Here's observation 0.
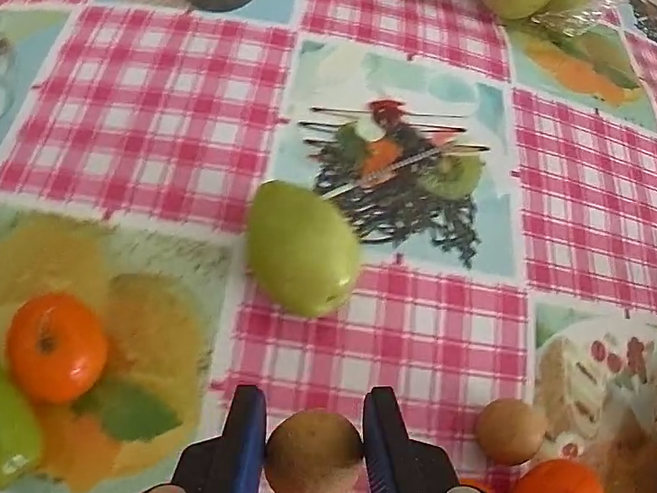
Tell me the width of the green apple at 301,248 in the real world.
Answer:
4.3 centimetres
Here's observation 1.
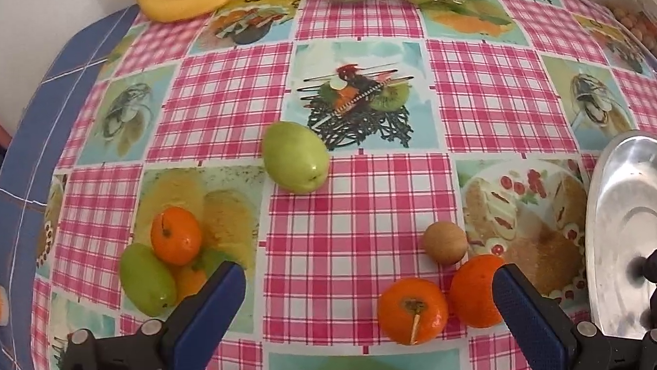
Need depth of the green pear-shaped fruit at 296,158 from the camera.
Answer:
16.6 centimetres
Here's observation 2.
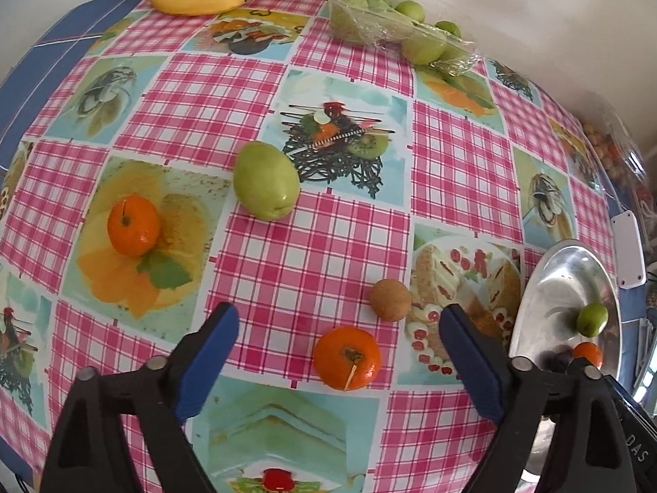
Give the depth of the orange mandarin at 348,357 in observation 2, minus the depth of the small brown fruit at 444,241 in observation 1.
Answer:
-2.9 centimetres
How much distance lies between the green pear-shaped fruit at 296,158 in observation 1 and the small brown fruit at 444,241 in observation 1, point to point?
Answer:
9.6 centimetres
